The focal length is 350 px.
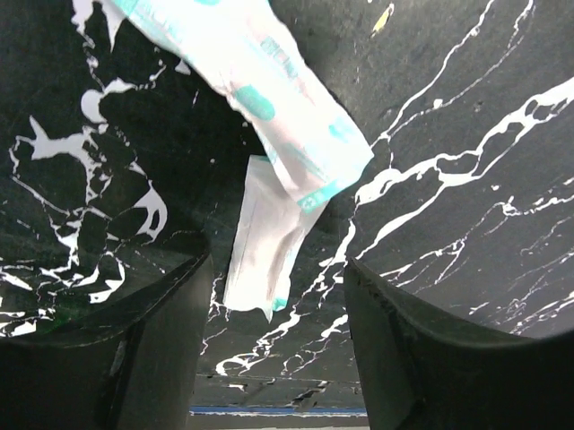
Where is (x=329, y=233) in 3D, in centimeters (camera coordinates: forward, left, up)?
(15.7, -2.2, -0.7)

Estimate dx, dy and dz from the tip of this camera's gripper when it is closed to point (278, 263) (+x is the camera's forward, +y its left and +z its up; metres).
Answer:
(0.014, -0.001, -0.003)

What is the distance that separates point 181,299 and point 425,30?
10.5cm

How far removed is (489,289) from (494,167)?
0.376 feet

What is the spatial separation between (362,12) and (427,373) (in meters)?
0.089

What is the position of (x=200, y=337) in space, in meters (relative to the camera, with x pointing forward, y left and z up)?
(0.130, 0.030, -0.044)

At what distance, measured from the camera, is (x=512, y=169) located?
14.7 centimetres

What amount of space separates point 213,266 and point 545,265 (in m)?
0.202

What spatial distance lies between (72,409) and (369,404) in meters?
0.081

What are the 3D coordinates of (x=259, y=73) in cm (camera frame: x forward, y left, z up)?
(9.5, 0.6, 3.9)

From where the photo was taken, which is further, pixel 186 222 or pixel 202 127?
pixel 186 222

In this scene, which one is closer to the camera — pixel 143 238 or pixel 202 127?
pixel 202 127

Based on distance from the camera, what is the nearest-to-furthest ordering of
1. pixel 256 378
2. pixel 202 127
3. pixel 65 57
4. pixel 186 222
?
pixel 65 57
pixel 202 127
pixel 186 222
pixel 256 378

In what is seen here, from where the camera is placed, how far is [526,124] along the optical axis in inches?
5.14

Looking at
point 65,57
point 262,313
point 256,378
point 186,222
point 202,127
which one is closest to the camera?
point 65,57

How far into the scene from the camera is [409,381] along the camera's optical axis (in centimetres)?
7.2

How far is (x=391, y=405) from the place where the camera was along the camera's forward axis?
8.3 cm

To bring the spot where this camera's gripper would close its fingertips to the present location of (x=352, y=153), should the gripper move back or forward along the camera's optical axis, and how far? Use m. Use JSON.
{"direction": "back", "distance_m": 0.031}

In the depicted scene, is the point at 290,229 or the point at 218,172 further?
the point at 290,229

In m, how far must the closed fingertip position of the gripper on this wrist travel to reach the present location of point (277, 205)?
0.026

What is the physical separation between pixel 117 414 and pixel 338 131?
3.70 inches

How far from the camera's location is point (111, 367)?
0.062 m

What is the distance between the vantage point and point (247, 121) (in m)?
0.111

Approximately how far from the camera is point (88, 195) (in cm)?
12.1

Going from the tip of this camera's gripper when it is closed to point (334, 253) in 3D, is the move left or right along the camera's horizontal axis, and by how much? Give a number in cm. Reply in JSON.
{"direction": "right", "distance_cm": 2.7}

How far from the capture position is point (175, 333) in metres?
0.098

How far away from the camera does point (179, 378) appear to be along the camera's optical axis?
103mm
